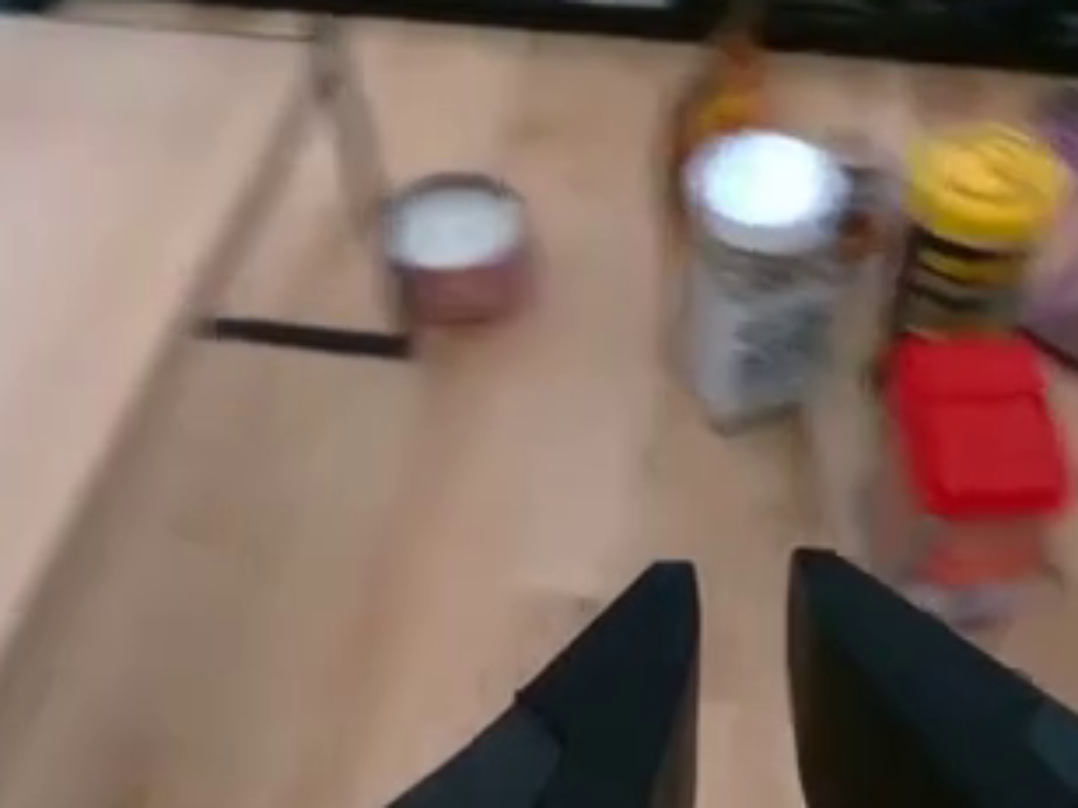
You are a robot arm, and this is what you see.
In reality, the white-lidded jar @ column 768, row 187 is 1.9 in wide.
The estimate for the length of the white-lidded jar @ column 768, row 187 is 4.1 in.
